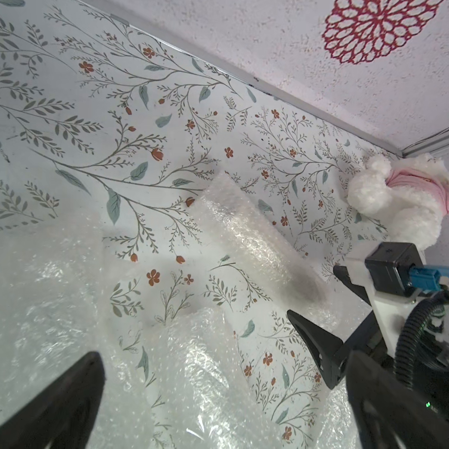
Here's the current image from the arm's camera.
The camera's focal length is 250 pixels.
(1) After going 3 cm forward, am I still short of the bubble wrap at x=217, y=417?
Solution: Yes.
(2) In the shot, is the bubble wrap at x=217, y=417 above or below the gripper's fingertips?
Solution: In the shot, the bubble wrap at x=217, y=417 is below the gripper's fingertips.
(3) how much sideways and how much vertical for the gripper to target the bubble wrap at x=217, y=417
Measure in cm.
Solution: The offset is 1.0 cm to the left and 15.9 cm down.
